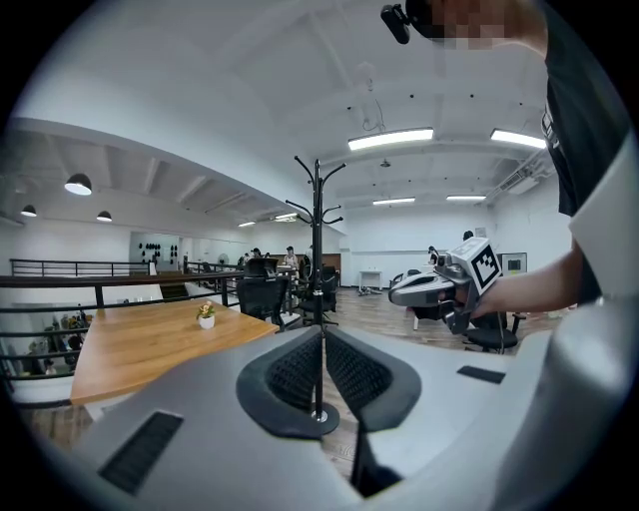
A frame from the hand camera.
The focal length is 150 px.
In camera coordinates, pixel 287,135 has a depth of 2.49 meters.
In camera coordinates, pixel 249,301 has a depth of 1.13 meters.
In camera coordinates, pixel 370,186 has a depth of 4.31 meters.
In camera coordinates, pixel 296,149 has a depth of 2.82 meters.
